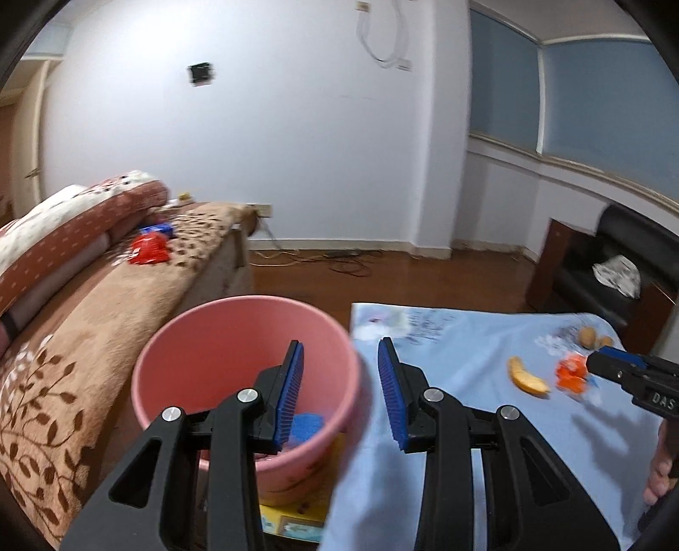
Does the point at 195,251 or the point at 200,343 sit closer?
the point at 200,343

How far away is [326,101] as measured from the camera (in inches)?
52.47

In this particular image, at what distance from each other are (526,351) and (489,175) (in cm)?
195.5

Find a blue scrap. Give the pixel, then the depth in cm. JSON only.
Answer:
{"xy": [307, 426], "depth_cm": 31.9}

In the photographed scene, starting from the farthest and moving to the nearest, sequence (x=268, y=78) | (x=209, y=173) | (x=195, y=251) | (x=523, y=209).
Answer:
(x=523, y=209), (x=209, y=173), (x=268, y=78), (x=195, y=251)

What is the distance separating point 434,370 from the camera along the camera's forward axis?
269mm

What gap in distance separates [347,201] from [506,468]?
1.719 meters

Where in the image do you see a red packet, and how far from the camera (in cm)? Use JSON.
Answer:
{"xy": [148, 250], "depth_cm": 41.0}

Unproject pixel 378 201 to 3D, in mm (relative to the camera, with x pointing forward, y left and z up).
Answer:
(1689, -261, 523)

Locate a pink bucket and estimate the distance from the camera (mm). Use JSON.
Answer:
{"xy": [238, 352], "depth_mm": 319}

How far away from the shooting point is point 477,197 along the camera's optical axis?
1.818 meters

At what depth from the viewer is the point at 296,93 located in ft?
4.206

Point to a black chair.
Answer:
(615,263)

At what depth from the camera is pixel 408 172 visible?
1603 millimetres

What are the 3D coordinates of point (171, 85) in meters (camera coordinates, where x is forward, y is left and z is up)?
(1.086, 1.116, 1.288)

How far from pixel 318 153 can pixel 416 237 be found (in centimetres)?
86.4

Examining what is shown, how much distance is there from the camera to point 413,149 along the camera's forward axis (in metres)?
1.527

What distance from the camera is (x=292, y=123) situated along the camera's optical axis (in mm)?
1380

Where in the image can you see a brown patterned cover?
[106, 318]

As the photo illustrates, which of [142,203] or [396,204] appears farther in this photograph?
[396,204]

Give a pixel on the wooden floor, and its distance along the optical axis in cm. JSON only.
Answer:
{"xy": [361, 263], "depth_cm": 164.4}

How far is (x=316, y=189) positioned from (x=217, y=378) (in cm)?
148.2

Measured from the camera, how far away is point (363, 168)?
5.155 ft
